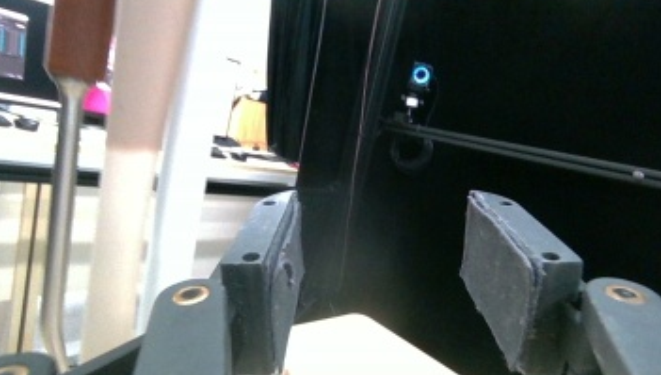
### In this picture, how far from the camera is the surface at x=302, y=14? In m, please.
1.88 m

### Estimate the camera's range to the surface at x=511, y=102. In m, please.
1.17 m

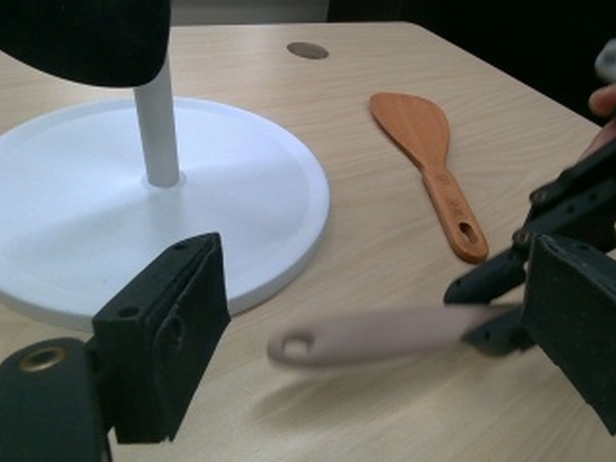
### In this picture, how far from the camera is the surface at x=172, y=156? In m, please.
0.25 m

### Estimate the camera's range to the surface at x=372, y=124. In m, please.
0.37 m

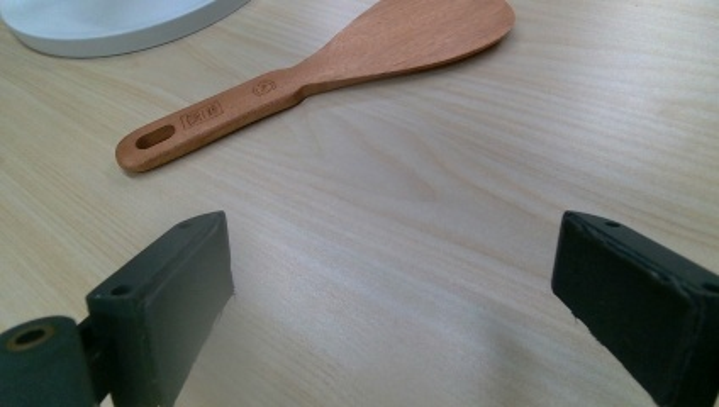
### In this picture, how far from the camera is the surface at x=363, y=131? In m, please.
0.17 m

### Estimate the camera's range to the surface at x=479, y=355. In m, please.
0.12 m

